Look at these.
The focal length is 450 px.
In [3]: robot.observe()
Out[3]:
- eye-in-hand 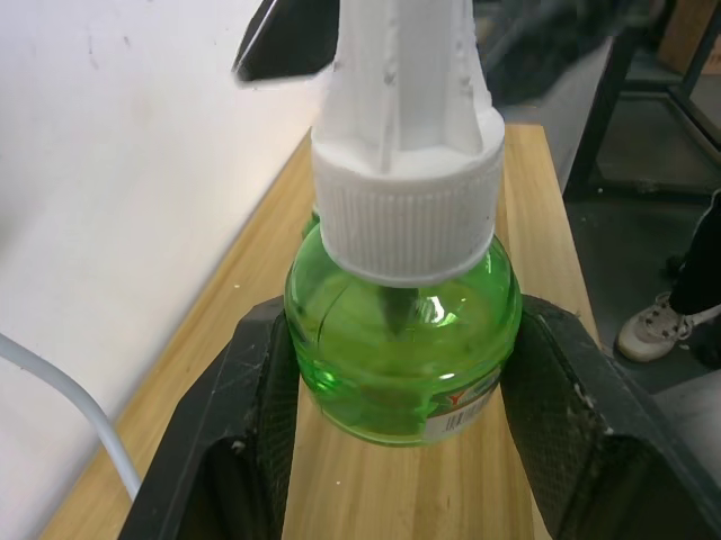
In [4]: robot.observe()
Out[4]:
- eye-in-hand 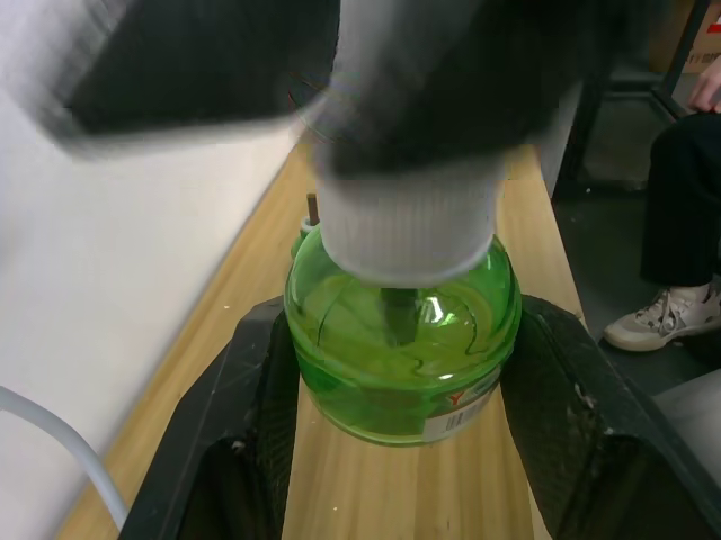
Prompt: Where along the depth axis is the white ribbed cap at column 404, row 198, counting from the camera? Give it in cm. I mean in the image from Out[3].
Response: 5.4

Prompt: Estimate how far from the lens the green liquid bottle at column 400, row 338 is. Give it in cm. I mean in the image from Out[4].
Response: 6.6

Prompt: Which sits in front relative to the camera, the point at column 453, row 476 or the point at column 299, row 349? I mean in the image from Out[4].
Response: point at column 299, row 349

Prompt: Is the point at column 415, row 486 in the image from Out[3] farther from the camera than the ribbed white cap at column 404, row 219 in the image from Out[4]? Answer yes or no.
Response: Yes.

